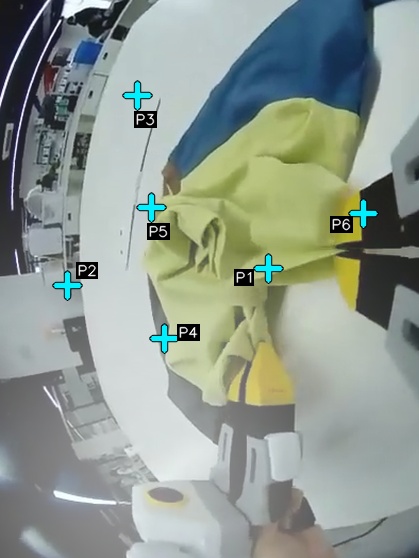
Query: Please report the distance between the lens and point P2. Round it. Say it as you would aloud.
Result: Two hundred six centimetres.
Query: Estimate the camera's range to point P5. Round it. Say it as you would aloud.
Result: Twenty-nine centimetres.
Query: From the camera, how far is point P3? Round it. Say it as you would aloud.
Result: Thirty-one centimetres.
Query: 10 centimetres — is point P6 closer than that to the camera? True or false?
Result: True.
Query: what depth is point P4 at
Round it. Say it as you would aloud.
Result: Twenty-eight centimetres.
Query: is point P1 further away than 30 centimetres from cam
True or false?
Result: False.
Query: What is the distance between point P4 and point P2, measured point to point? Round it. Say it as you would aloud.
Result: Two hundred thirty centimetres.
